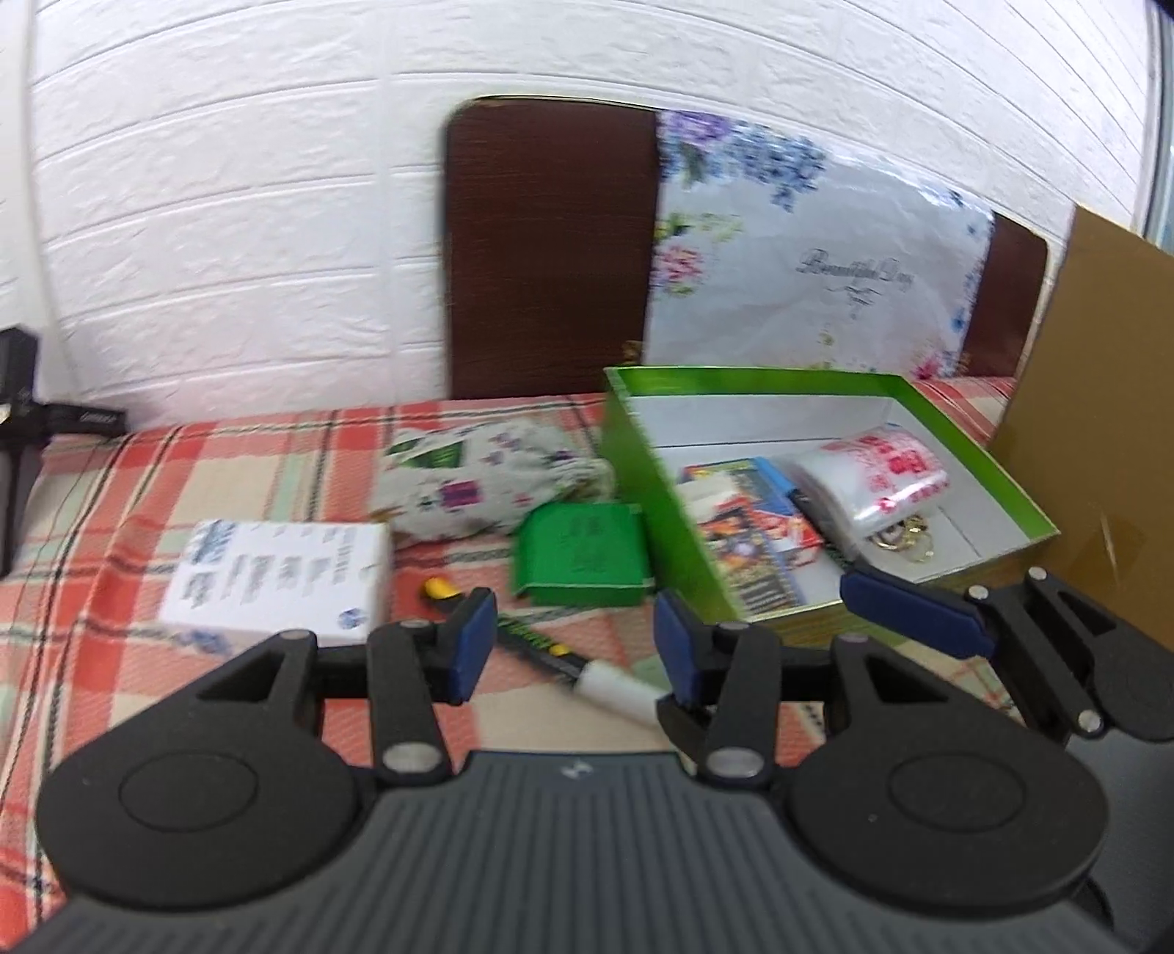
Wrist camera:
Operator: Looking at the small green carton at <577, 555>, how wide is it?
Robot: 6.9 cm
